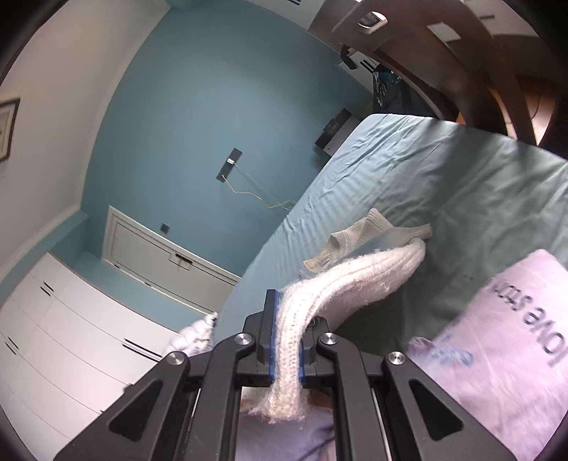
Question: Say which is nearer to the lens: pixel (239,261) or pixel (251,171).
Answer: Pixel (251,171).

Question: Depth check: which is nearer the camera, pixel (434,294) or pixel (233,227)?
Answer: Pixel (434,294).

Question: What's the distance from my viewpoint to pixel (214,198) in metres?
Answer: Around 1.87m.

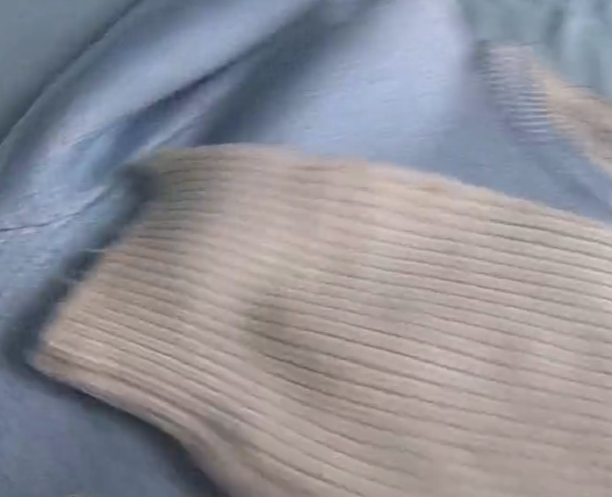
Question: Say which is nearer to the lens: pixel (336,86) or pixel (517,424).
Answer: Pixel (517,424).

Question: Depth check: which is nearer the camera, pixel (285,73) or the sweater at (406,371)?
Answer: The sweater at (406,371).

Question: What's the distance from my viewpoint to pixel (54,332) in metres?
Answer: Around 0.25m.

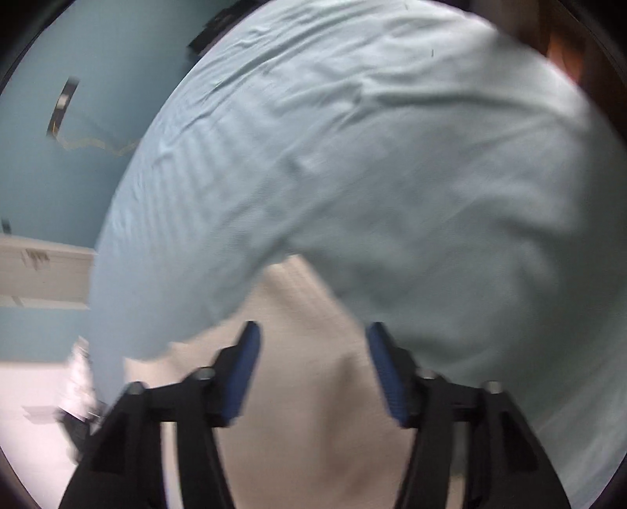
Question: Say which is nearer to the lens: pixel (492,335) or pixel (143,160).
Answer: Pixel (492,335).

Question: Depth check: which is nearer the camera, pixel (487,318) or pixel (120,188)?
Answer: Pixel (487,318).

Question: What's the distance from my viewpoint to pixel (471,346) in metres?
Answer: Around 0.10m.

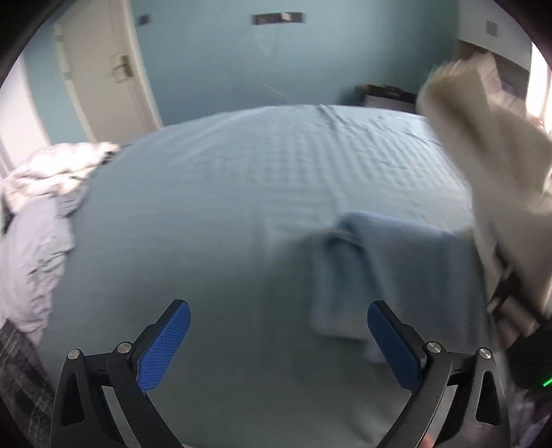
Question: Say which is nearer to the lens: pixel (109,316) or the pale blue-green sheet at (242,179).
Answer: Pixel (109,316).

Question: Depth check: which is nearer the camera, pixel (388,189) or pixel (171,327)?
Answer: Pixel (171,327).

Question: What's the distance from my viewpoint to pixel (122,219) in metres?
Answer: Around 0.41m.

